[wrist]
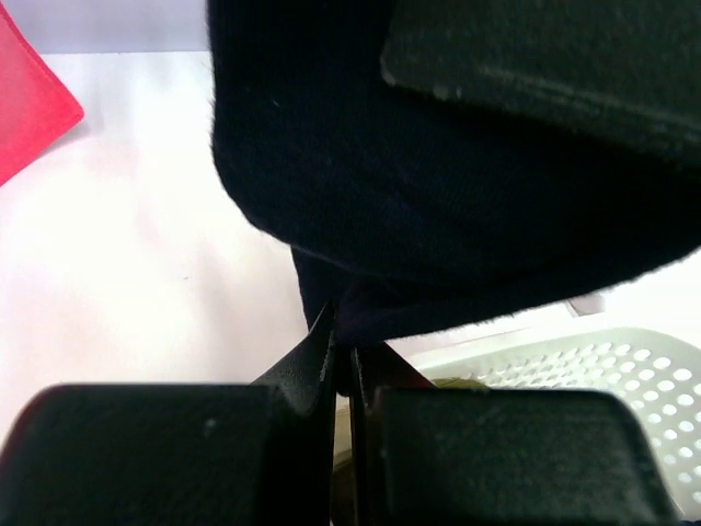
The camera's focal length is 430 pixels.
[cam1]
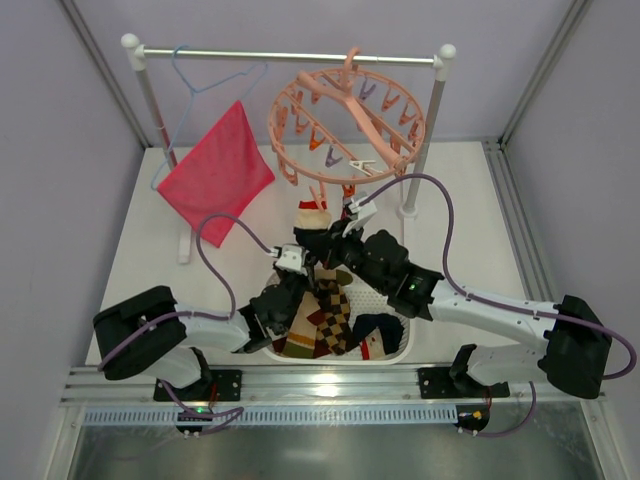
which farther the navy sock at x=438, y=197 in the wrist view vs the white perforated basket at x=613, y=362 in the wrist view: the white perforated basket
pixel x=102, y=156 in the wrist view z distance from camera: 37.5 centimeters
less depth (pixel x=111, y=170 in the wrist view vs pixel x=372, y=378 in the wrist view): pixel x=372, y=378 in the wrist view
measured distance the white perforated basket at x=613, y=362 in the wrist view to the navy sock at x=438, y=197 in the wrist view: 24.4 centimeters
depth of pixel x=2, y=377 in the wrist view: 24.8 centimeters
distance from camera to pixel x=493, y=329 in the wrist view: 32.5 centimeters
